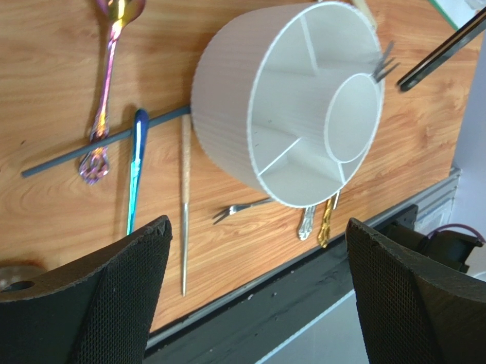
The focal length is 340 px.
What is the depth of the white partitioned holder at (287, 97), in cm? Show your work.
Actual size: about 14.3 cm
Opposite edges: (192, 114), (383, 98)
Size in the image = sqrt((383 - 192)^2 + (114 - 98)^2) = 192 px
Depth = focal length * actual size / size in the image = 340 * 14.3 / 192 = 25.3 cm
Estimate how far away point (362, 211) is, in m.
0.53
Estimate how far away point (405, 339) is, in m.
0.09
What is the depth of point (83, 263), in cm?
9.2
